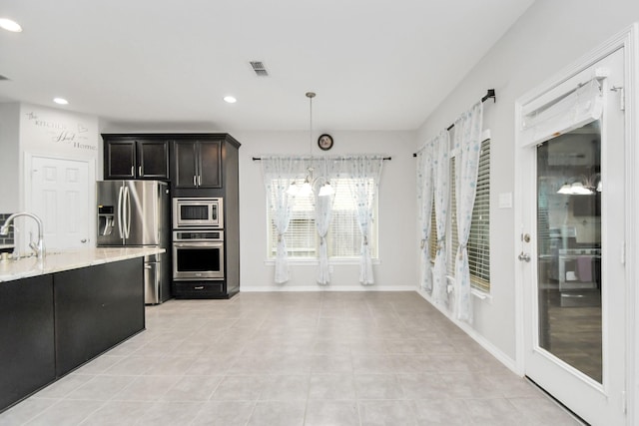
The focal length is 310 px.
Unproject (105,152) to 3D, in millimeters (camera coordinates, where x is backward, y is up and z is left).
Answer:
(-4922, 956, 3362)

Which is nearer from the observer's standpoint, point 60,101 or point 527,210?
point 527,210

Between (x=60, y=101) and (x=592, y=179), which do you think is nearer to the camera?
(x=592, y=179)

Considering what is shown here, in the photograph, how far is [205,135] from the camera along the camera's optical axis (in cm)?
487

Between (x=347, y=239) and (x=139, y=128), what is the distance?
3.97m

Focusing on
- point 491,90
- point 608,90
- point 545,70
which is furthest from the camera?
point 491,90

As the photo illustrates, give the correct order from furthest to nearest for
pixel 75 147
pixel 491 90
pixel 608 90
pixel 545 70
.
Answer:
pixel 75 147 > pixel 491 90 > pixel 545 70 > pixel 608 90

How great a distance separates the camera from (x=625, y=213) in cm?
157

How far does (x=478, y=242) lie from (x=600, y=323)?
1.53 metres

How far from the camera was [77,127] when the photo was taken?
461 cm

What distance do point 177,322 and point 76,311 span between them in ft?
4.31

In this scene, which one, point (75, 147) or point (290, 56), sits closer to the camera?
point (290, 56)

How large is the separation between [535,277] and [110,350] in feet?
12.5

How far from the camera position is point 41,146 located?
430 centimetres

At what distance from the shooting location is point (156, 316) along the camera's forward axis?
13.5 feet

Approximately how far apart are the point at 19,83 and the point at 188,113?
1.81m

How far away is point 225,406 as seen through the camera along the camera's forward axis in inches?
83.7

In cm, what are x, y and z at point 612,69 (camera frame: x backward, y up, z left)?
(-164, 75, -154)

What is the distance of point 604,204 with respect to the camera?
5.61 ft

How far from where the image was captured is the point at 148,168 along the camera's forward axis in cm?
492

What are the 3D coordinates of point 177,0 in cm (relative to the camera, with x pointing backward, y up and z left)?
(-221, 150, 100)

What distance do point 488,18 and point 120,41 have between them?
3.05 meters

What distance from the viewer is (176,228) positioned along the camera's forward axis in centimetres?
489
